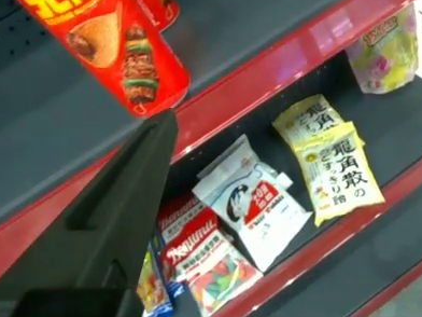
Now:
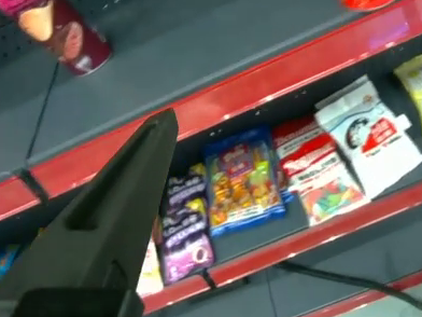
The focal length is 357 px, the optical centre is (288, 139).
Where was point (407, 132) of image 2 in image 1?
[288, 191]
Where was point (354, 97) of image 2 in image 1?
[232, 162]
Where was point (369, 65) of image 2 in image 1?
[245, 124]
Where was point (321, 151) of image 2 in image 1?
[203, 231]
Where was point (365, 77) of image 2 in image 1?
[243, 136]
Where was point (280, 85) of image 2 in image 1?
hidden
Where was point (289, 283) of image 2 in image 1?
out of view
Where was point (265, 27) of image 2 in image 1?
[47, 150]
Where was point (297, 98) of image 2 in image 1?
[176, 173]
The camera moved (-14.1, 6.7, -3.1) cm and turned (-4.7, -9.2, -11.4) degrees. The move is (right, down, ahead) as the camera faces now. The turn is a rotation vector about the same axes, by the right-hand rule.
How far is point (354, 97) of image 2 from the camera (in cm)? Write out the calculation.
Same point in image 1: (232, 162)
Lens distortion: small
Corrected for the turn = (232, 162) rotated by (4.7, 9.2, 11.4) degrees = (289, 127)
Disparity in x = 289 - 354 = -65 px
Pixels from centre = 289 - 288 = 1 px
Depth = (focal length * move right - pixels from centre * move ahead) / disparity = (357 * (-14.1) - 1 * (-3.1)) / (-65) = (-5033.7 - (-3.1)) / (-65) = -5030.6 / (-65) = 77.4 cm
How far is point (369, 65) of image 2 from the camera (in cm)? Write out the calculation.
Same point in image 1: (245, 124)
Lens distortion: small
Corrected for the turn = (245, 124) rotated by (4.7, 9.2, 11.4) degrees = (309, 92)
Disparity in x = 309 - 369 = -60 px
Pixels from centre = 309 - 288 = 21 px
Depth = (focal length * move right - pixels from centre * move ahead) / disparity = (357 * (-14.1) - 21 * (-3.1)) / (-60) = (-5033.7 - (-65.1)) / (-60) = -4968.6 / (-60) = 82.8 cm
